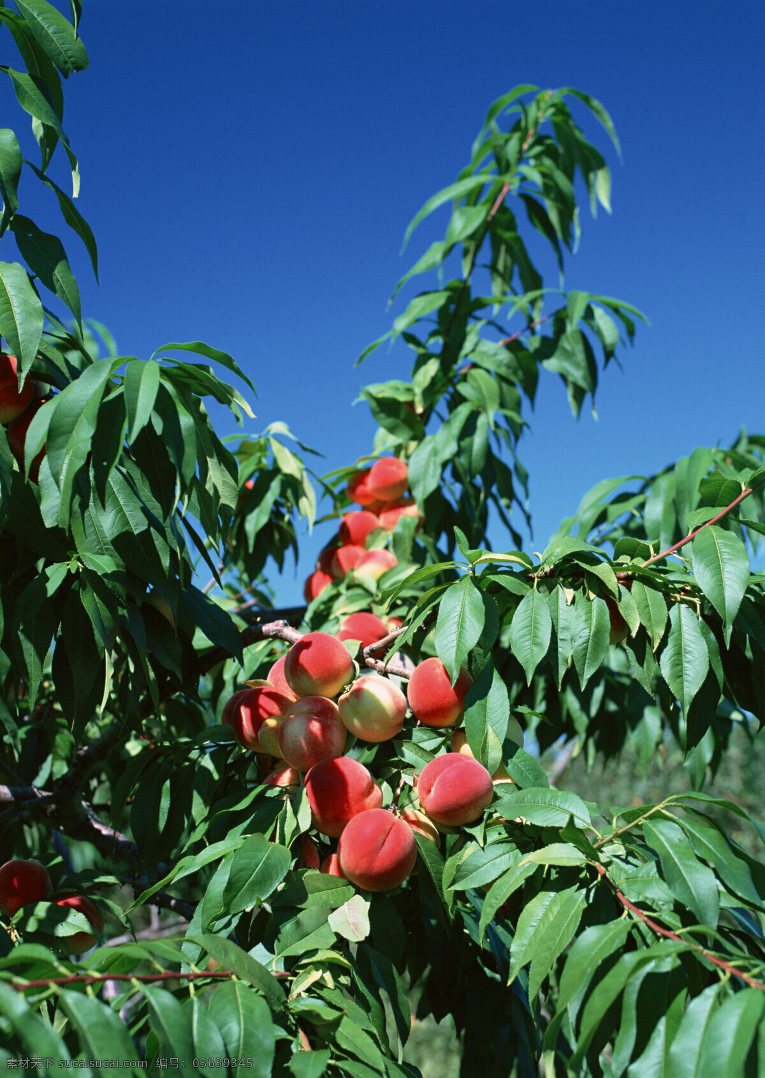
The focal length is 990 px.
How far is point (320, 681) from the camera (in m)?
0.980
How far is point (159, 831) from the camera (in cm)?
101.3
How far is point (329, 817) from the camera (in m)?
0.877
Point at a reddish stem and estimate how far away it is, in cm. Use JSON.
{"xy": [699, 529], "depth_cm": 92.9}
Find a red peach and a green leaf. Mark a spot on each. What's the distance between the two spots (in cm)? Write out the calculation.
Red peach: pixel (376, 849), depth ≈ 83.8 cm
Green leaf: pixel (721, 571), depth ≈ 85.7 cm
Offset in the image plane ≈ 38.0 cm
Depth offset = 85.7 - 83.8 = 1.9 cm
Straight-line distance = √(offset in the image plane² + depth offset²) = √(38.0² + 1.9²) = 38.0 cm
